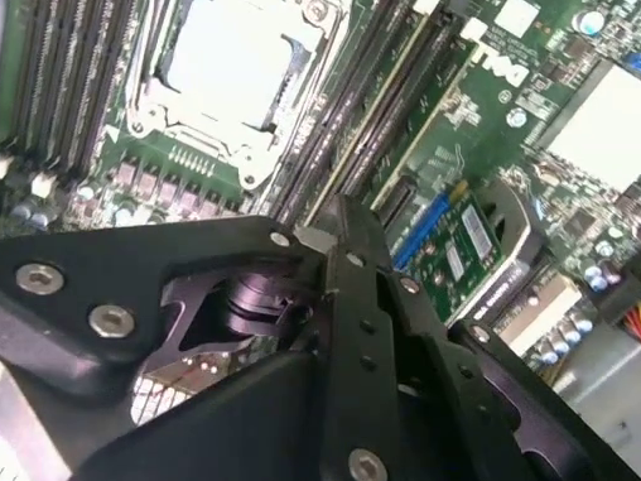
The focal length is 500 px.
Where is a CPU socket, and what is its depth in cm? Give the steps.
Position in the image: (239, 41)
Endpoints: (136, 42), (319, 85)
Size in the image = √((319 - 136)² + (85 - 42)²) = 188 px
Actual size ≈ 7.8 cm
Depth = focal length · actual size / size in the image = 500 · 7.8 / 188 = 20.7 cm
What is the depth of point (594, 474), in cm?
9.1
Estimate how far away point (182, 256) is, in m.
0.096
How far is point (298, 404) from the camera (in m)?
0.080
